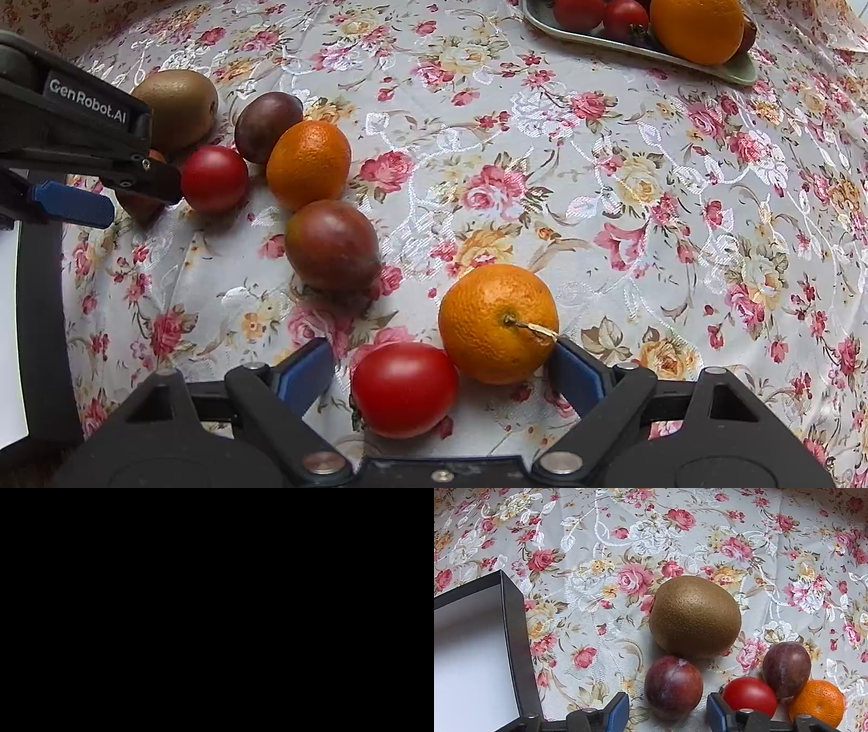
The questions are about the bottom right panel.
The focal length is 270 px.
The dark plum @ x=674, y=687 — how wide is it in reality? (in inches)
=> 1.3
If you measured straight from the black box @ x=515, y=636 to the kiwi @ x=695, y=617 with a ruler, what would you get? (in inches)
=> 4.1
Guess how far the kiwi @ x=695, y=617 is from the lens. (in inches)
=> 5.6
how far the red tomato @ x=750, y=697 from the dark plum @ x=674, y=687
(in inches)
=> 1.7
